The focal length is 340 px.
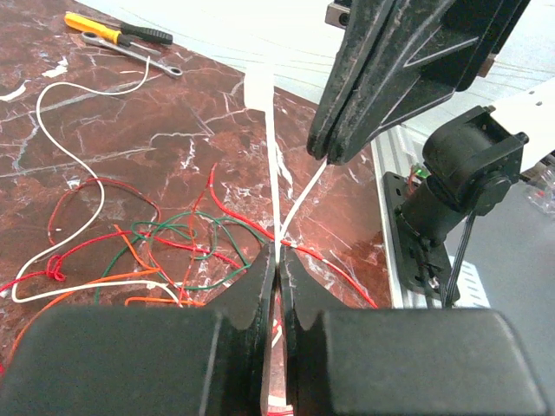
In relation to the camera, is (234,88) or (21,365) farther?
(234,88)

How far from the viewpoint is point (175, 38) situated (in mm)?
559

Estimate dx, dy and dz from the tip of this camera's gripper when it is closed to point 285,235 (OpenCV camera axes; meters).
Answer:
(0.013, 0.008, 0.189)

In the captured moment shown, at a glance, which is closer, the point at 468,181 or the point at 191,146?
the point at 468,181

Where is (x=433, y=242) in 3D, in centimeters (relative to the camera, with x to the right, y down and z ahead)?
(17.8, 3.8, 38.9)

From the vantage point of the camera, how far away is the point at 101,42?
0.449 metres

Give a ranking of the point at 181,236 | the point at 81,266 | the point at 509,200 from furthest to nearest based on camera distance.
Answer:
the point at 509,200 → the point at 181,236 → the point at 81,266

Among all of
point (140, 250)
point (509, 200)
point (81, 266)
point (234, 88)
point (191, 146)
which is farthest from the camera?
point (509, 200)

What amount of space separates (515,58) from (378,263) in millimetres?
463

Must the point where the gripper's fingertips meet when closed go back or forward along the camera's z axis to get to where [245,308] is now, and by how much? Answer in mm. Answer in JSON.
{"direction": "back", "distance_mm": 70}

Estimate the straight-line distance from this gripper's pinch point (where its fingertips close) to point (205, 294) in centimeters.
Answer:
13.4

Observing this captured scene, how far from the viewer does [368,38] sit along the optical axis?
102mm

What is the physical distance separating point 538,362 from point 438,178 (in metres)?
0.210

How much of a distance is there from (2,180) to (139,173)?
104 mm

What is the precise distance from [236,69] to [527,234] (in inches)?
20.96

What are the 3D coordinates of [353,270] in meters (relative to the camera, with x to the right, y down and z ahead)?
(0.075, 0.062, 0.340)

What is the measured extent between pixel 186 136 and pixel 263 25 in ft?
0.977

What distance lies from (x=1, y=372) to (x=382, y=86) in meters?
0.240

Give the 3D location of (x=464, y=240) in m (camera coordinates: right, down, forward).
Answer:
(0.199, 0.034, 0.360)

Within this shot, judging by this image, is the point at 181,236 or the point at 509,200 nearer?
the point at 181,236

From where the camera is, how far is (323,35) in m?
0.567

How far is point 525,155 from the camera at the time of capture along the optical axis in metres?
0.306

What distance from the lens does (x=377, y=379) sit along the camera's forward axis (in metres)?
0.030

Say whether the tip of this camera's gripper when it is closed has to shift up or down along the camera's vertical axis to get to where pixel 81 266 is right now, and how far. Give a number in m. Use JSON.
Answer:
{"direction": "down", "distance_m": 0.024}

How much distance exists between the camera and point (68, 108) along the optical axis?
1.146 ft

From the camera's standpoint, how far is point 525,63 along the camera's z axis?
0.560 metres

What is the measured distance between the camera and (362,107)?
0.336 ft
